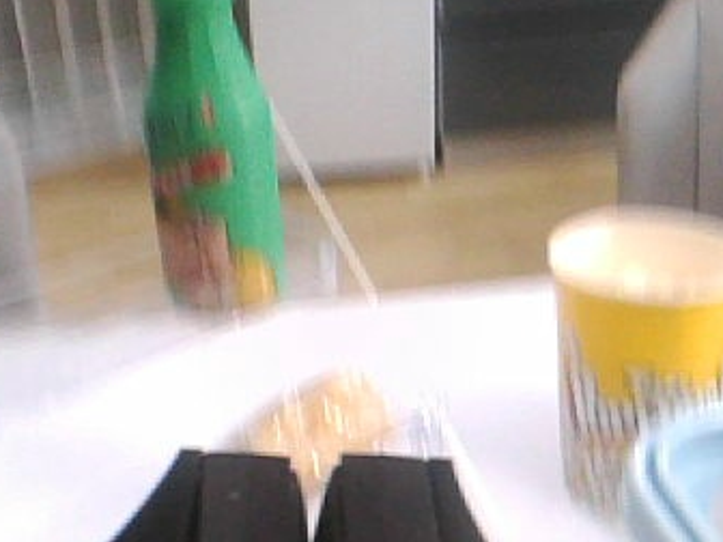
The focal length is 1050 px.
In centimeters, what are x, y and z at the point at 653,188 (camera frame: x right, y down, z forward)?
(48.4, -13.7, 178.8)

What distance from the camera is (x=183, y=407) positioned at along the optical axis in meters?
0.842

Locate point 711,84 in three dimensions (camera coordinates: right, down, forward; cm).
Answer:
(56.0, -29.8, 173.6)

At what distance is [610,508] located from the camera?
2.249 feet

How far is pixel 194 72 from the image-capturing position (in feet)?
1.556

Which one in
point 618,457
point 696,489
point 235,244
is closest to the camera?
point 696,489

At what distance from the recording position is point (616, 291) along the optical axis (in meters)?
0.604

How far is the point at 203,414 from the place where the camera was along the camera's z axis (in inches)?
32.83

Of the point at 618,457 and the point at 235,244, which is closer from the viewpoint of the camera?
the point at 235,244

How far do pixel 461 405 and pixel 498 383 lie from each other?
4.3 cm

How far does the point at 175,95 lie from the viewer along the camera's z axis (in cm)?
48.2

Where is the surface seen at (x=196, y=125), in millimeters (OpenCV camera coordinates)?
(-76, -67, 487)

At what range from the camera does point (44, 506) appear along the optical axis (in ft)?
2.405

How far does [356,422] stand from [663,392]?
22.3 cm

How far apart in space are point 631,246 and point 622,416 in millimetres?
110

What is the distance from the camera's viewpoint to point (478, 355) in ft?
2.937

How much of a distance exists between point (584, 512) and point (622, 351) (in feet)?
0.436

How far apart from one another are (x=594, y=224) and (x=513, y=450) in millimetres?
182

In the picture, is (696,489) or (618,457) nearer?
(696,489)

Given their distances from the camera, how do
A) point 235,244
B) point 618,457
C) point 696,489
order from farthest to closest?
point 618,457 > point 235,244 > point 696,489

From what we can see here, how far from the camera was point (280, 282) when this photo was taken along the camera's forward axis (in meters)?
0.551

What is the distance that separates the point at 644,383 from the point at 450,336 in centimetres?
31.0
